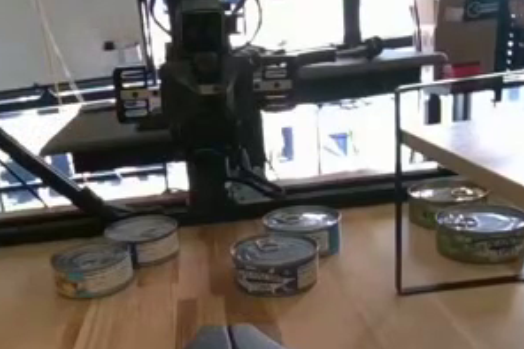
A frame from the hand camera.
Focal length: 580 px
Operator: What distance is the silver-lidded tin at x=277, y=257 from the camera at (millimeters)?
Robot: 553mm
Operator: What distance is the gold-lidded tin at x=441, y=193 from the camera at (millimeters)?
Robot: 651mm
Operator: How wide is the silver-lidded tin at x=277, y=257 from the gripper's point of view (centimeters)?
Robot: 7.8cm
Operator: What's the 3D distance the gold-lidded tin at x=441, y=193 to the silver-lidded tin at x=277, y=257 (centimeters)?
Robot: 23.7cm
